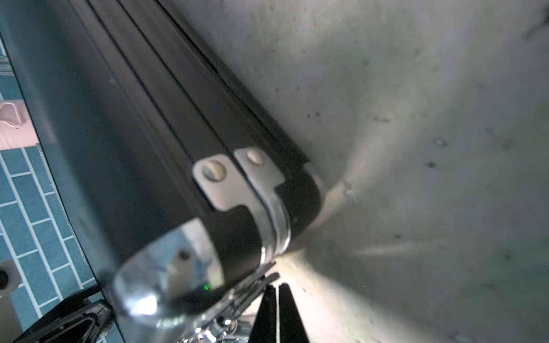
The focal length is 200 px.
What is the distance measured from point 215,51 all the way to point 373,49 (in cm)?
7.5

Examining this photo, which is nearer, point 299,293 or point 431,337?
point 431,337

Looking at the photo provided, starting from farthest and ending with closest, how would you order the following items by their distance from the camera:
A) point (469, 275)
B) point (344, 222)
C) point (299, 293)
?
1. point (299, 293)
2. point (344, 222)
3. point (469, 275)

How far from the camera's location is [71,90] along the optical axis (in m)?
0.063

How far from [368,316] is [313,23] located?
0.109m

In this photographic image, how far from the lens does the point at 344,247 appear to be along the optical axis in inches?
3.37

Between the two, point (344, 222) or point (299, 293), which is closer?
point (344, 222)

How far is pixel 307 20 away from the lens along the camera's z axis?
0.071 m

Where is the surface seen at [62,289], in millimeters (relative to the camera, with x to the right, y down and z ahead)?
(-544, 282, 504)

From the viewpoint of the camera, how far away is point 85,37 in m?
0.067

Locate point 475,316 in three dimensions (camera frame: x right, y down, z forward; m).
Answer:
(0.061, 0.041, 0.063)

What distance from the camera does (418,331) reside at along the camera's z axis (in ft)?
0.246

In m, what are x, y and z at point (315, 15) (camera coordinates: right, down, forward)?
(0.014, -0.049, 0.069)

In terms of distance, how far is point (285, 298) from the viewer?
7.9 centimetres

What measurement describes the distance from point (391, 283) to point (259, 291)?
0.053m

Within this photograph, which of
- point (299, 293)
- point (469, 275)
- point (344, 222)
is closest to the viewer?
point (469, 275)

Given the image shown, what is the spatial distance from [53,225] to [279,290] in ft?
2.397

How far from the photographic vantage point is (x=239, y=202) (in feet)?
0.156

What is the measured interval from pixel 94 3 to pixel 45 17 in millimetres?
17

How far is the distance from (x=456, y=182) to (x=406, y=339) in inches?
2.42

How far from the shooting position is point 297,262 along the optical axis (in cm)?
10.6

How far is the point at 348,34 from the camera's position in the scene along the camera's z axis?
6.4 cm

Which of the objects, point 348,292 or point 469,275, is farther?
point 348,292
